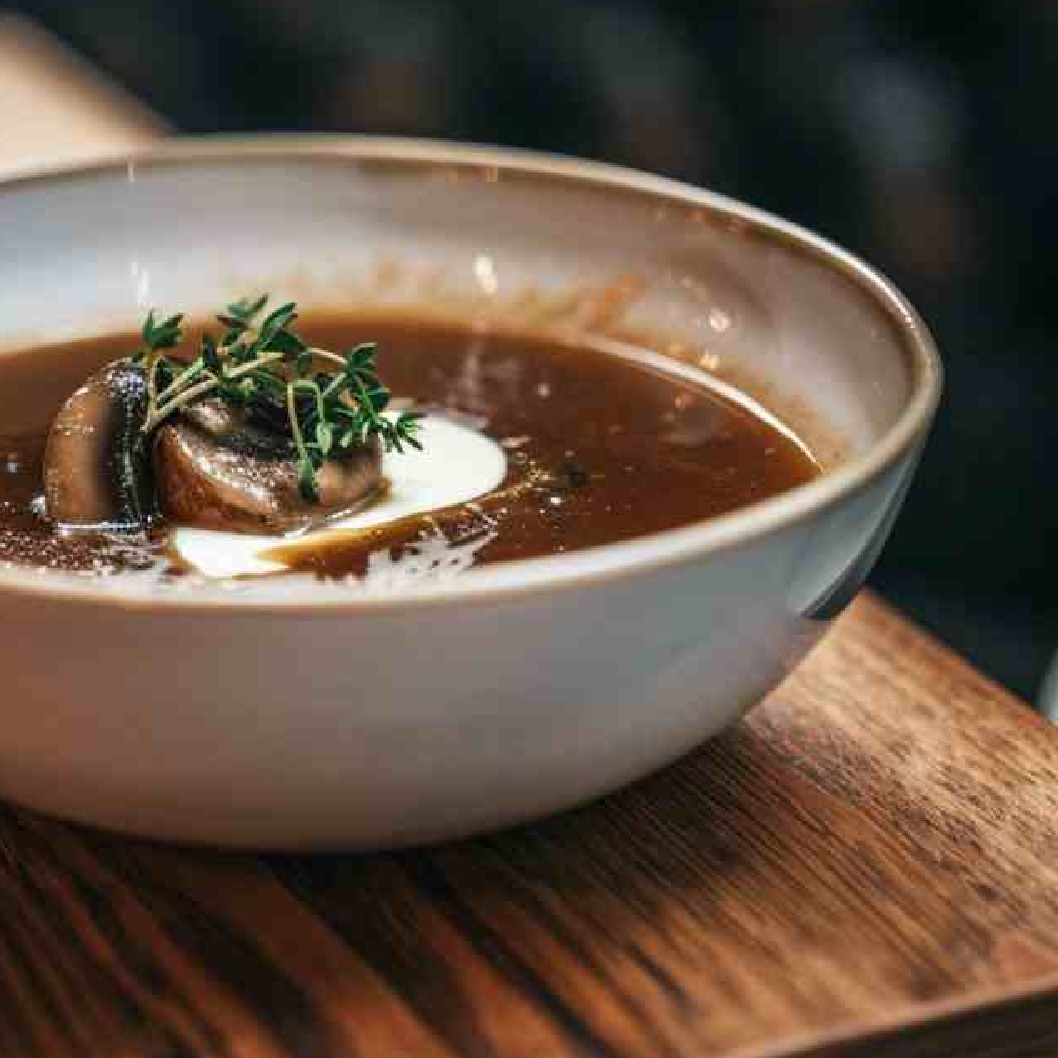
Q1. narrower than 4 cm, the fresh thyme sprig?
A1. Yes

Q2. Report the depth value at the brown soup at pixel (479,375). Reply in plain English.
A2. Estimated at 59.3 cm.

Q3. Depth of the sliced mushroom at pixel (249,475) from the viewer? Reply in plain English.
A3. Looks like 53.4 cm.

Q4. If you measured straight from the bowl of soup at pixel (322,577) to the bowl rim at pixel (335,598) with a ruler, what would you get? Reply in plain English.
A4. The distance is about 5.3 cm.

